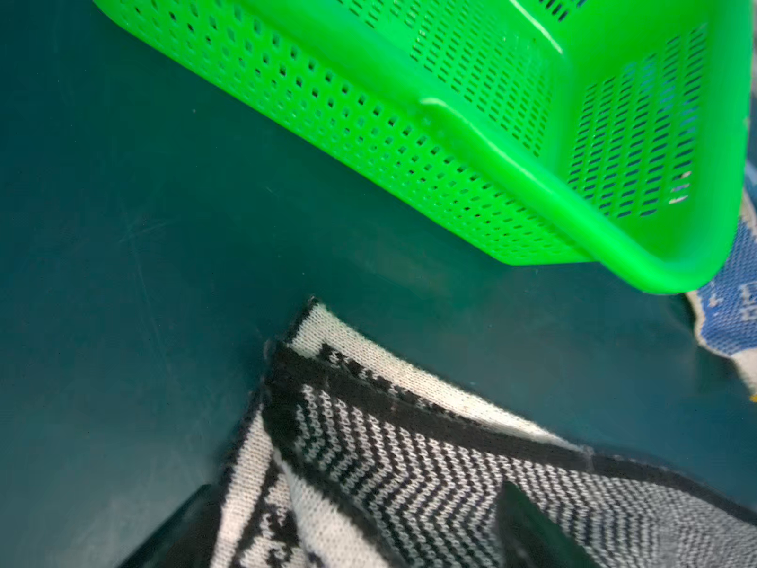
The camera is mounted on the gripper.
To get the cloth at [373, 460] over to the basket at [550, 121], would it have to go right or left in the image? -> right
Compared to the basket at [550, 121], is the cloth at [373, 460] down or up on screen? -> down
